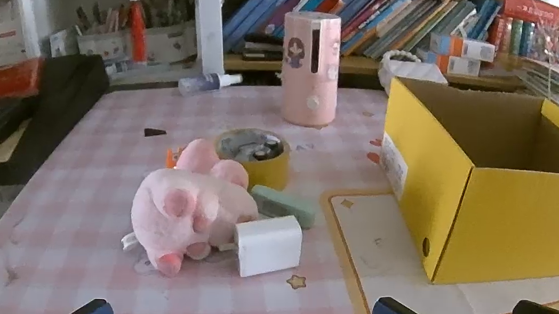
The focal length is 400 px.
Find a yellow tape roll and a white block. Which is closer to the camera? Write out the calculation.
Yellow tape roll: at (254, 155), depth ≈ 42.1 cm
White block: at (270, 246), depth ≈ 31.7 cm
Depths: 31.7 < 42.1
Closer to the camera: white block
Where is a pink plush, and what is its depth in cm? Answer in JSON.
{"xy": [184, 214], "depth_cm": 30.5}
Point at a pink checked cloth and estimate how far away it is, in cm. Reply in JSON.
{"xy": [72, 265], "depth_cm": 34.1}
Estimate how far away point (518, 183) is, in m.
0.251
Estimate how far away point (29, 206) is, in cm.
42.0
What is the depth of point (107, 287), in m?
0.320
